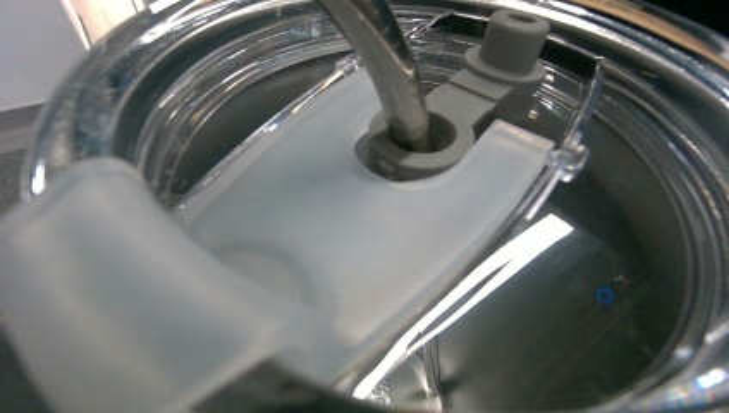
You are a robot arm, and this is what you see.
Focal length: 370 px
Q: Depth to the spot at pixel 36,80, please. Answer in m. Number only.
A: 1.356
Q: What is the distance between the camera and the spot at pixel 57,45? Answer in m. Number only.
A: 1.322
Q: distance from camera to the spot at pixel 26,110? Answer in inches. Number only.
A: 55.1
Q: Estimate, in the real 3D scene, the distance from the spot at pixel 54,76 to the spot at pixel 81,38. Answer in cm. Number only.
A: 17.4
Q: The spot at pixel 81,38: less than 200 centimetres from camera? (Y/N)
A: Y
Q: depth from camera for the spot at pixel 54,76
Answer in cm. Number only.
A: 137.7
